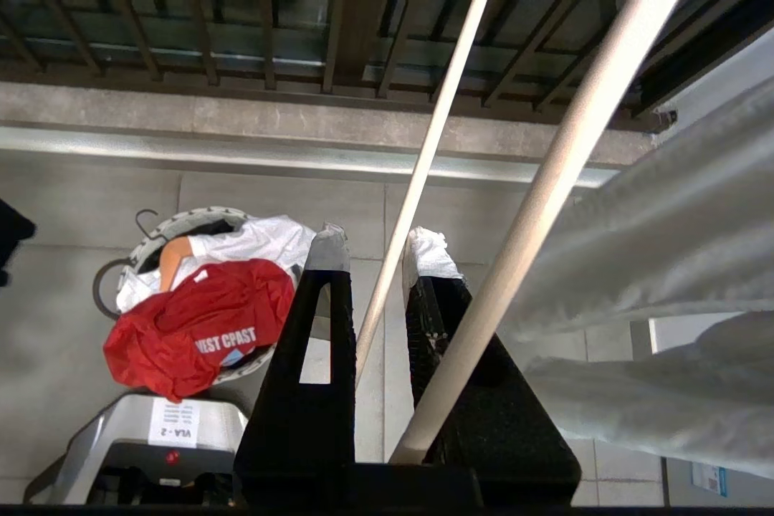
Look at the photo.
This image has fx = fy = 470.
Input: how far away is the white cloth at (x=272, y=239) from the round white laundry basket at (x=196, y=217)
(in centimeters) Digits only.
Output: 17.5
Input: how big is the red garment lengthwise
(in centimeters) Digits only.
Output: 41.4
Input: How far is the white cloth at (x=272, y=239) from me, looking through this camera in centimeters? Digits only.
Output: 95.6
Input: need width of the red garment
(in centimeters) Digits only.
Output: 17.6
